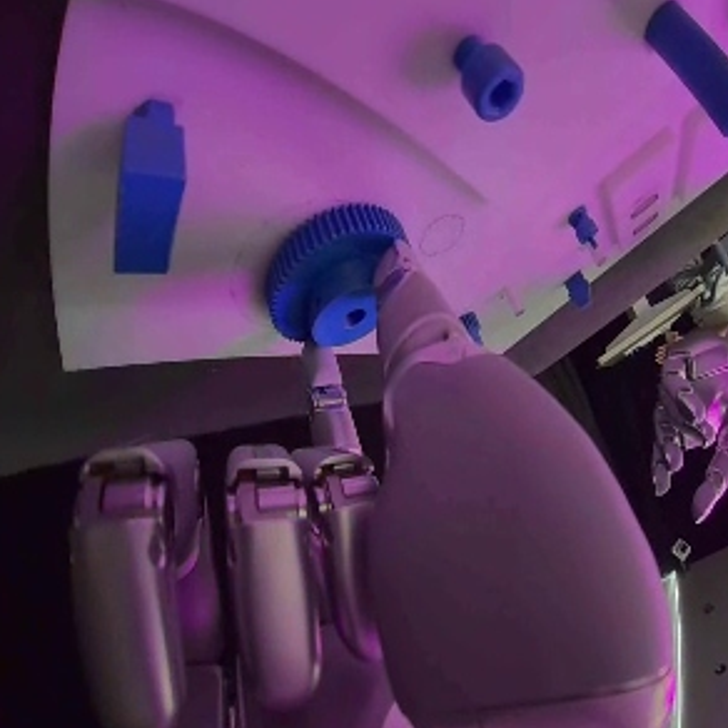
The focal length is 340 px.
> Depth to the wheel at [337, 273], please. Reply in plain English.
Roughly 12.2 centimetres from the viewpoint.
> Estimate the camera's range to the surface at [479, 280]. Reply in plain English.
Maybe 20.1 centimetres.
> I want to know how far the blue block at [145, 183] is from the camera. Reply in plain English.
Roughly 5.3 centimetres from the viewpoint.
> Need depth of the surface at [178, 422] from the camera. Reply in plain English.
19.2 centimetres or so.
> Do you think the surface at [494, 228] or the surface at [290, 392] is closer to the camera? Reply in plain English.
The surface at [494, 228], by the look of it.
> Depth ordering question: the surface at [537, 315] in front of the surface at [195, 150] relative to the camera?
no
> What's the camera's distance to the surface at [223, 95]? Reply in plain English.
Looks like 6.8 centimetres.
